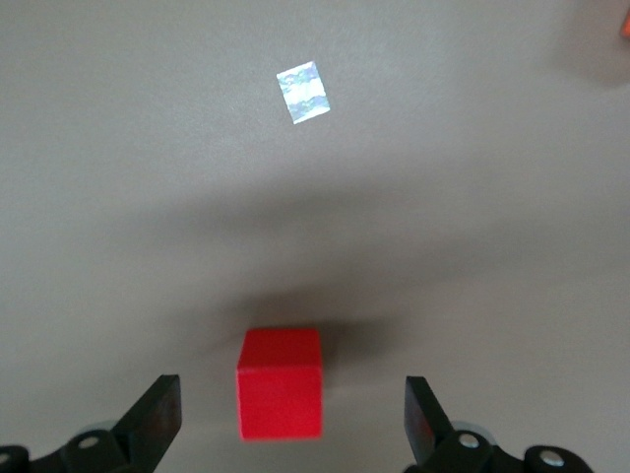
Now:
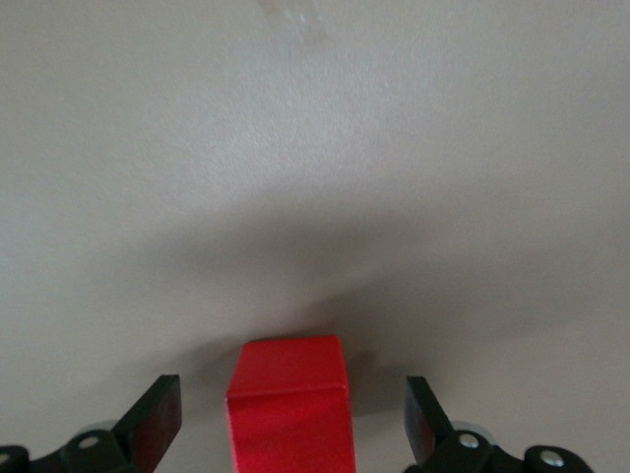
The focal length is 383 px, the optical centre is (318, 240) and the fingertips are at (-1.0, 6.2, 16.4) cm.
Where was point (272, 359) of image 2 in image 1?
[270, 342]
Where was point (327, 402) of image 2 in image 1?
[308, 376]
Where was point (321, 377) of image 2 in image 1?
[305, 359]
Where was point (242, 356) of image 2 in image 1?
[247, 339]
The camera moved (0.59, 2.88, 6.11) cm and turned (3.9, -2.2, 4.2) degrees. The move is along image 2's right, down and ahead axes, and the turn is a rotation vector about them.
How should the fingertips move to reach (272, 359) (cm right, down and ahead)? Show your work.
Same point in image 1: (270, 342)
Lens distortion: small
Corrected for the turn = (270, 342) rotated by (-3.9, 2.2, -4.2) degrees = (293, 373)
Parallax in x = 293 - 272 = 21 px
Pixels from centre = 293 - 318 = -25 px
Depth = (focal length · move right - pixels from centre · move ahead) / parallax = (383 · 0.59 - (-25) · 6.11) / 21 = (225.97 - (-152.75)) / 21 = 378.72 / 21 = 18.0 cm
Right of the camera = (x - centre x) · depth / focal length = (272 - 318) · 18.0 / 383 = -2.2 cm
Down from the camera = (y - centre y) · depth / focal length = (359 - 240) · 18.0 / 383 = 5.6 cm
Offset = (right, down, depth) - fingertips = (-2.2, 5.6, 18.0) - (-1.0, 6.2, 16.4) = (-1.2, -0.6, 1.6) cm
Between the fingers? no
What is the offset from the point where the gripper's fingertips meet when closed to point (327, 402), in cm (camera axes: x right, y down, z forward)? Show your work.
Same point in image 1: (308, 376)
Lens distortion: small
Corrected for the turn = (308, 376) rotated by (-3.9, 2.2, -4.2) degrees = (334, 406)
Parallax in x = 334 - 327 = 7 px, too small to triangulate
Depth by eye ≈ 14.7 cm
Right of the camera = (x - centre x) · depth / focal length = (327 - 318) · 14.7 / 383 = 0.3 cm
Down from the camera = (y - centre y) · depth / focal length = (402 - 240) · 14.7 / 383 = 6.2 cm
Offset = (right, down, depth) - fingertips = (0.3, 6.2, 14.7) - (-1.0, 6.2, 16.4) = (1.3, 0.0, -1.7) cm
Between the fingers? yes
